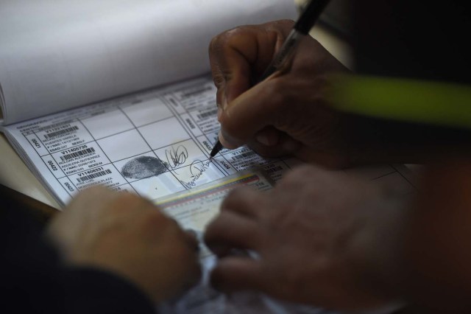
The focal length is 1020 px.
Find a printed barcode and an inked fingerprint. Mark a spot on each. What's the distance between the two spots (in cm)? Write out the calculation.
Printed barcode: at (77, 154), depth: about 57.0 cm
Inked fingerprint: at (143, 167), depth: about 56.1 cm
Difference in the image plane: about 3.8 cm
Depth difference = 57.0 - 56.1 = 0.9 cm
Distance = sqrt(difference in the image plane^2 + depth difference^2) = sqrt(3.8^2 + 0.9^2) = 3.9 cm
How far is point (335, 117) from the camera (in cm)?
55.7
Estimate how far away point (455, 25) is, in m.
0.592
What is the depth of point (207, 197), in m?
0.531
